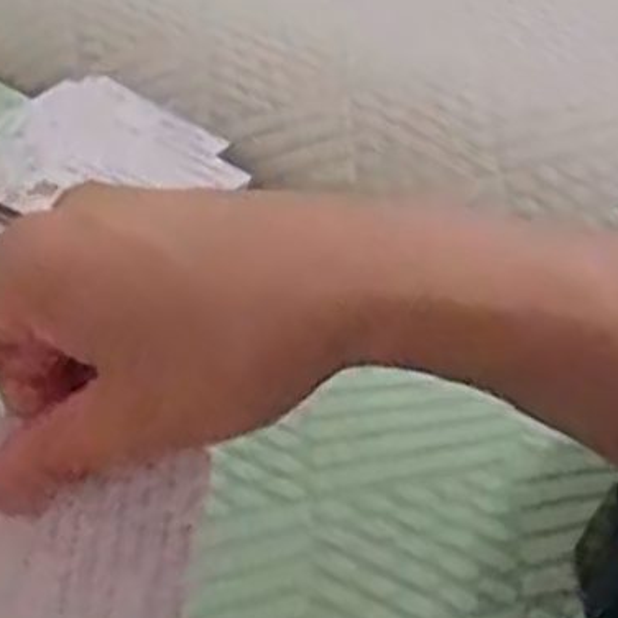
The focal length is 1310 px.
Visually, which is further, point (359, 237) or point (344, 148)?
point (344, 148)

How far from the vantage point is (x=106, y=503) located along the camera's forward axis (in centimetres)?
37.7

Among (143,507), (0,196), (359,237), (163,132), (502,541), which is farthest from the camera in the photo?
(163,132)

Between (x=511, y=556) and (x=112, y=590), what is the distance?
0.144 m

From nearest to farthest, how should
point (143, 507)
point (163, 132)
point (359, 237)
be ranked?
point (359, 237)
point (143, 507)
point (163, 132)

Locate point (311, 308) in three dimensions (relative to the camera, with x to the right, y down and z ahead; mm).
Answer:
(1, 0, 329)

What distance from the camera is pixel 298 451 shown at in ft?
1.575

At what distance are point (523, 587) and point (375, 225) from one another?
16.9 cm

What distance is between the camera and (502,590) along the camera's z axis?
44.1cm

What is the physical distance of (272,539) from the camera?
0.453 m

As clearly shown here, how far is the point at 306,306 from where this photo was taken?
32.9cm

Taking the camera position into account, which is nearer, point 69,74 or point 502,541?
point 502,541

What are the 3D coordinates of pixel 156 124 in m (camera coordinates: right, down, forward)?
(-0.071, -0.086, 0.608)

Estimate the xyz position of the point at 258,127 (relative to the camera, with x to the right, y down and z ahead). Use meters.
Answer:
(-0.023, -0.085, 0.606)

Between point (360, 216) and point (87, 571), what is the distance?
128 millimetres

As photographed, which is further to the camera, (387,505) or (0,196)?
(0,196)

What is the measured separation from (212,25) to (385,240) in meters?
0.340

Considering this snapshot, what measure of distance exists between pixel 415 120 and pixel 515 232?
0.263 m

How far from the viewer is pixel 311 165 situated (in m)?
0.592

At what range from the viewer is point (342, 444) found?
48.1cm

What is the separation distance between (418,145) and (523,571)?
21.1 cm

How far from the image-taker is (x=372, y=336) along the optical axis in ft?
1.086

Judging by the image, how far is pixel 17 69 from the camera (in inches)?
25.66
